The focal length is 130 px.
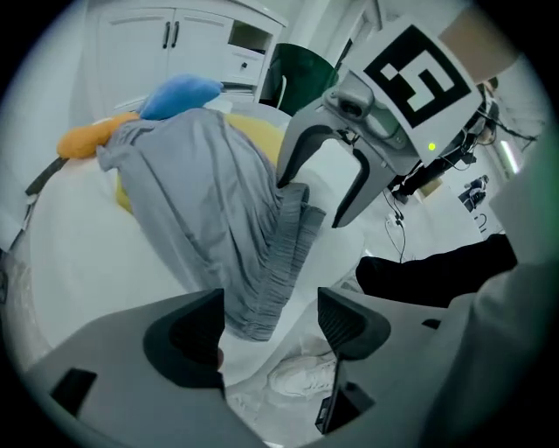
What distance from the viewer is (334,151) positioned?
33.3cm

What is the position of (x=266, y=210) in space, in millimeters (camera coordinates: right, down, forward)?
(-13, -20, 169)

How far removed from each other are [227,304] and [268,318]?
4.8 cm

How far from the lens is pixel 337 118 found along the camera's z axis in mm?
96

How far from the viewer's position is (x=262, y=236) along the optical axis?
0.519 ft

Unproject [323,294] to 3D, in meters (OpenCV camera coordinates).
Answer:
(0.031, 0.046, 0.080)

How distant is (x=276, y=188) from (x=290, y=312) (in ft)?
0.571

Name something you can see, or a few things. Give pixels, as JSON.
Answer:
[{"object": "blue cloth", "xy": [180, 93]}]

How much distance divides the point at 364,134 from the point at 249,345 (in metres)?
0.241

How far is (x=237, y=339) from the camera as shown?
0.113 metres

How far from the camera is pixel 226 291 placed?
124 millimetres

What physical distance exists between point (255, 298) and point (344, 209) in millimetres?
138

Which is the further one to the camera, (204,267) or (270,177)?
(270,177)

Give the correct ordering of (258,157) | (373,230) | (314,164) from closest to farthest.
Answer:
(258,157), (314,164), (373,230)

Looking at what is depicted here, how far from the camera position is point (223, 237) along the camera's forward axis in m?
0.141

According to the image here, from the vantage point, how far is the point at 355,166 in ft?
1.083

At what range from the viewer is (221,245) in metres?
0.138

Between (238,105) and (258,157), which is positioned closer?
(258,157)
